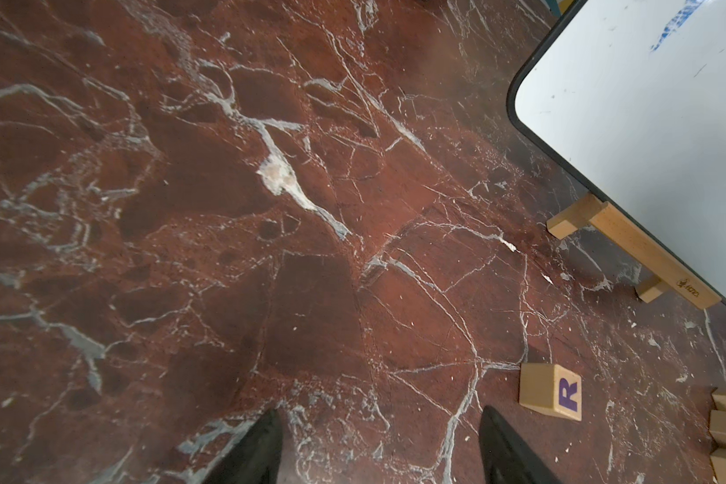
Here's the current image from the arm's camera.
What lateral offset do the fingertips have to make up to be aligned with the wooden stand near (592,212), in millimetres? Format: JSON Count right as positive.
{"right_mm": 179}
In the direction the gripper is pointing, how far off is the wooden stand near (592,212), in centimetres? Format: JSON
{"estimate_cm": 17.4}
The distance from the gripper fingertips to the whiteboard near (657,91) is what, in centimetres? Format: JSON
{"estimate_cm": 27.0}
